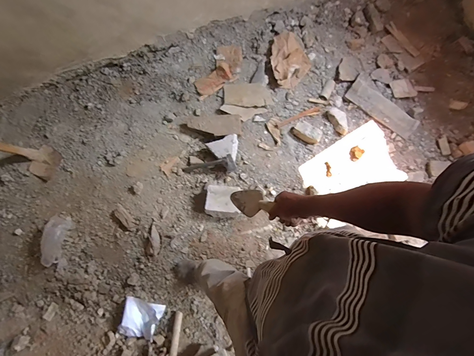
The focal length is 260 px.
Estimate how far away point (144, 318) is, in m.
1.17
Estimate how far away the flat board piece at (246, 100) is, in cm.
140.4
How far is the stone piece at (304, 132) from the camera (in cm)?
134.5
